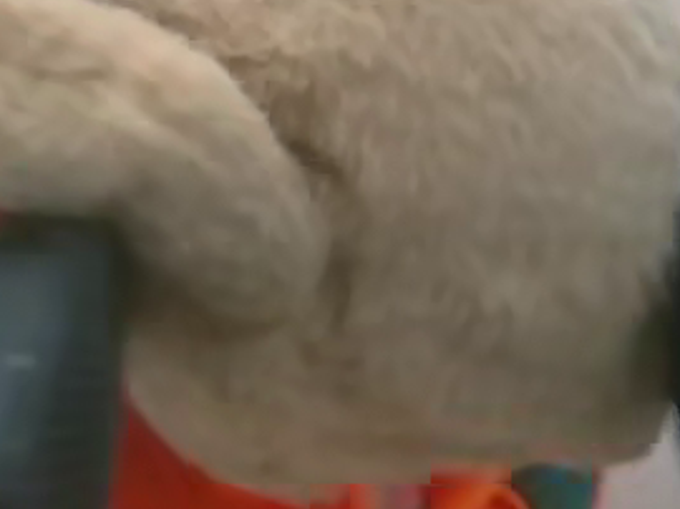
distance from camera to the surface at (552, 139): 8 cm
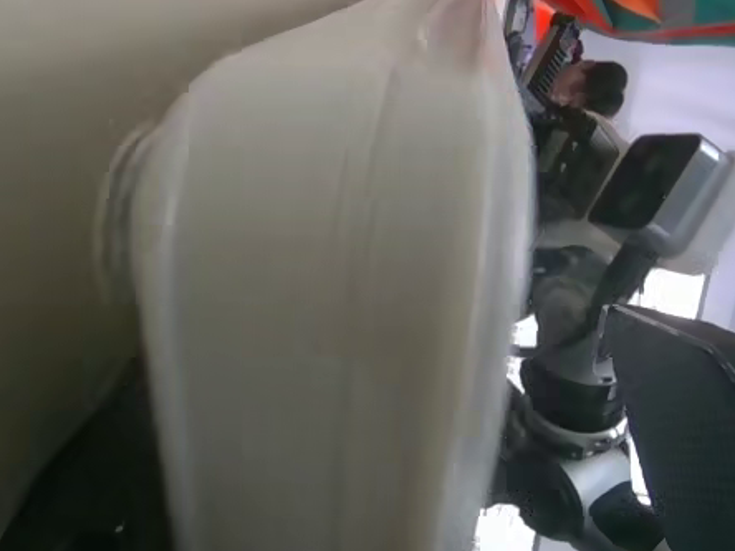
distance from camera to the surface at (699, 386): 8 cm
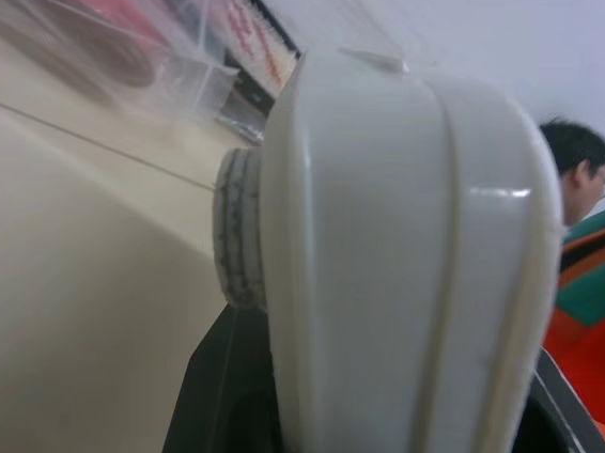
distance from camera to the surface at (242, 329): 7 cm
